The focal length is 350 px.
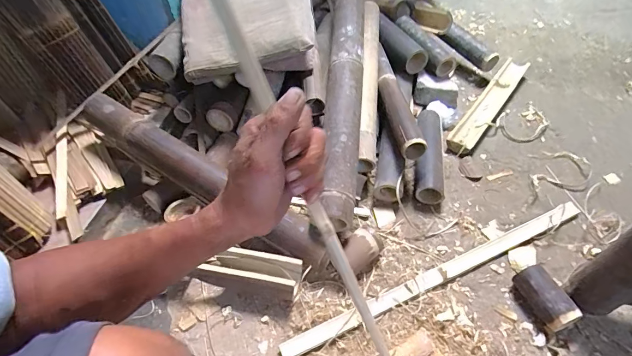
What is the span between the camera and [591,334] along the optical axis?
61.4 centimetres

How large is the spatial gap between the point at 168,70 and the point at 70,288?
773 millimetres

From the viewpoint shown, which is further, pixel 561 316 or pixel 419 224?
pixel 419 224

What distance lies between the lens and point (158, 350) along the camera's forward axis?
20.8 centimetres

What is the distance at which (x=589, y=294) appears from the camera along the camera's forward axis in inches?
22.40

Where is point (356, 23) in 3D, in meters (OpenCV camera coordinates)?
(0.100, -0.386, 0.880)

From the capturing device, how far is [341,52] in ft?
2.732

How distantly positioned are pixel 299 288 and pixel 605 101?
988 millimetres

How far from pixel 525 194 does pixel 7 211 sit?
105.4 cm

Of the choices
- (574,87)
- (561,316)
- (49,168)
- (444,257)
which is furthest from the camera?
(574,87)

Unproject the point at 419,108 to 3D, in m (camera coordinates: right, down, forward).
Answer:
(0.296, -0.197, 1.007)

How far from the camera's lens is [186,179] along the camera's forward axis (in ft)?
2.514

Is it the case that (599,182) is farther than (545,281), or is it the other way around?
(599,182)

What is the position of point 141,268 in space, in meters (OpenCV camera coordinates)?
(-0.150, 0.077, 0.302)

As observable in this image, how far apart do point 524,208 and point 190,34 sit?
33.25 inches

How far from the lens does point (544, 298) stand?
603 millimetres

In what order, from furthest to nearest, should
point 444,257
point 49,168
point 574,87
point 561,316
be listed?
point 574,87, point 49,168, point 444,257, point 561,316

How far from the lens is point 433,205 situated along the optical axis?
0.791 metres

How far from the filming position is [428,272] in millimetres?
690

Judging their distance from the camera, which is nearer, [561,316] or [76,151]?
[561,316]

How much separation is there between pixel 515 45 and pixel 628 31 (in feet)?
1.312

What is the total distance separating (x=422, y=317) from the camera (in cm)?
64.1

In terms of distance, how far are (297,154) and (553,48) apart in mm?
1230
